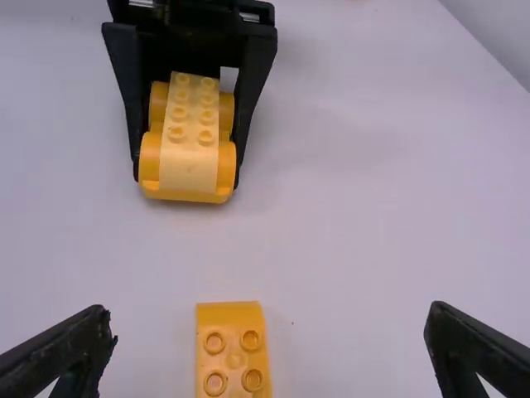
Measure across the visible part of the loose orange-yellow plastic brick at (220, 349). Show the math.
Actual span ≈ 3.2 cm
Edges: (195, 349), (267, 349)
Span in pixels = 267 − 195 = 72 px
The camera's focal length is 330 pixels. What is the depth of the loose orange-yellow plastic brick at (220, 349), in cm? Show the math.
Depth = focal length × actual span / span in pixels = 330 × 3.2 / 72 = 14.7 cm
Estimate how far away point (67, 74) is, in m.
0.257
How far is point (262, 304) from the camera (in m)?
0.179
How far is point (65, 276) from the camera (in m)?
0.168
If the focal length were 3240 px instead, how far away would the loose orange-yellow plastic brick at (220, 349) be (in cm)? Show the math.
Depth = focal length × actual span / span in pixels = 3240 × 3.2 / 72 = 144.0 cm
